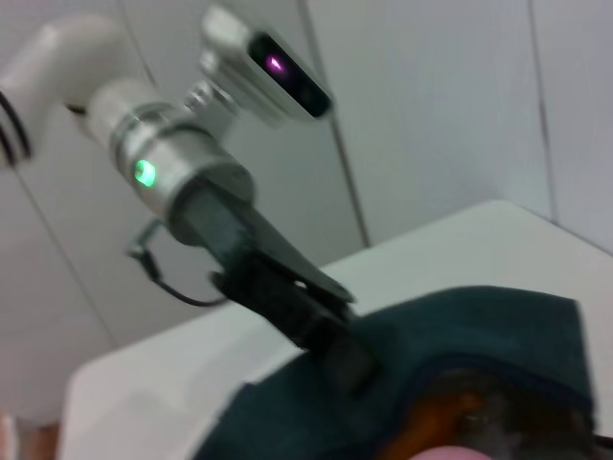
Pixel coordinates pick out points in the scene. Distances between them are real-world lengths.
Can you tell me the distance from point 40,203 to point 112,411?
2.717ft

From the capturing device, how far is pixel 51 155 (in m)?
1.261

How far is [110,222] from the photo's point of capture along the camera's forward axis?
1.347 metres

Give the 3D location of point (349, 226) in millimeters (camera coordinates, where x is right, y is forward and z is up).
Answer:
(90, 1442, 12)

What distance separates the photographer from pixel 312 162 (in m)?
1.341

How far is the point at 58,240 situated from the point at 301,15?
0.742 meters

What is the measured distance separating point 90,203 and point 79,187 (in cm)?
4.3

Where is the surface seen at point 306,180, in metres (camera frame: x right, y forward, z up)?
(-0.016, 1.361, 0.120)

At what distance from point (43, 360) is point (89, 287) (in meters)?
0.242

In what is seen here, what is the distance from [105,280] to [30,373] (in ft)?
1.092

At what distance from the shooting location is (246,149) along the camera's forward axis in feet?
4.245

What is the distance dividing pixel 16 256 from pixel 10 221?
87 mm

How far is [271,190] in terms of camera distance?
4.444ft

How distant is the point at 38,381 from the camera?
58.92 inches

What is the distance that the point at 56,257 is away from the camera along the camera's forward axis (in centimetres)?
136.4

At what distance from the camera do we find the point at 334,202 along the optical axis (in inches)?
55.40

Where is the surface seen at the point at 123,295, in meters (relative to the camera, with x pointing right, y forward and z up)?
(-0.466, 1.430, -0.157)

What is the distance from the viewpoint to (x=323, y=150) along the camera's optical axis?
133.1 centimetres
